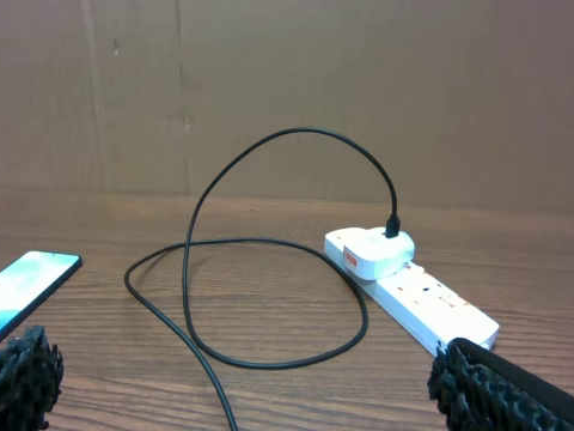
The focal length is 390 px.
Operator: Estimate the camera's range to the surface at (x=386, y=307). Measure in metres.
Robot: 0.395 metres
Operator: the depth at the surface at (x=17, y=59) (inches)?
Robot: 22.1 inches
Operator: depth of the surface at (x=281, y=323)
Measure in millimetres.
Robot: 372 millimetres
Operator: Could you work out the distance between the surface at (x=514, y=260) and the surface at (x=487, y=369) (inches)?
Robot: 18.9 inches
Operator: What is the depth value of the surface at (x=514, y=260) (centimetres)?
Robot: 49.9 centimetres
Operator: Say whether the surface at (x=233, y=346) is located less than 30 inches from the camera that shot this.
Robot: yep
